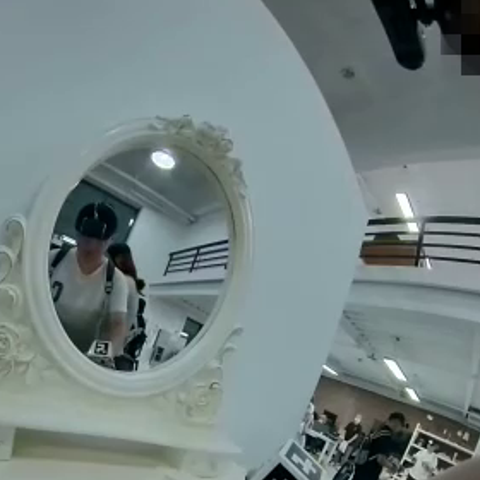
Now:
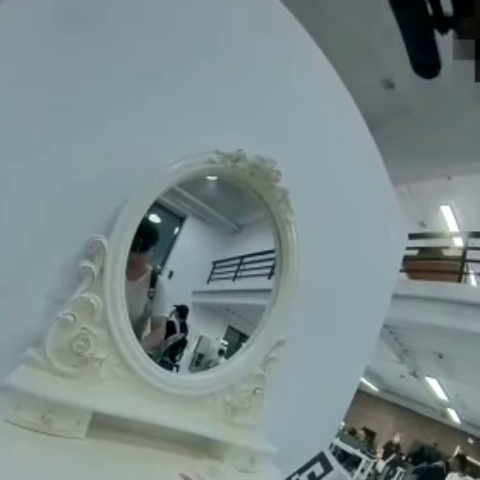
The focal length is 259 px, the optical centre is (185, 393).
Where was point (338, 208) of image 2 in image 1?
[296, 185]
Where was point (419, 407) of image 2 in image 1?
[378, 388]
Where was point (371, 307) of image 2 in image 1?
[330, 292]
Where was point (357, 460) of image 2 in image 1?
[321, 443]
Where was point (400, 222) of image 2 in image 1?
[360, 204]
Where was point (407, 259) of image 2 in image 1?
[365, 245]
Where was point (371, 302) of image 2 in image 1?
[330, 287]
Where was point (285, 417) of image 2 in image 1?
[246, 412]
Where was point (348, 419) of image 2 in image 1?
[314, 406]
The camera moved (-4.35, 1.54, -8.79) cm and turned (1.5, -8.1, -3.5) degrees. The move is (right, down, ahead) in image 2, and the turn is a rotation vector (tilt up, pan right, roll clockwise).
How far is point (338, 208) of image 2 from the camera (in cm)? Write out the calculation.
In image 1: (296, 185)
Lens distortion: too large to triangulate
Depth by eye ≈ 74.0 cm
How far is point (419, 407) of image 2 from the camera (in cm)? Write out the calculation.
In image 1: (378, 388)
Lens distortion: too large to triangulate
Depth by eye ≈ 391.5 cm
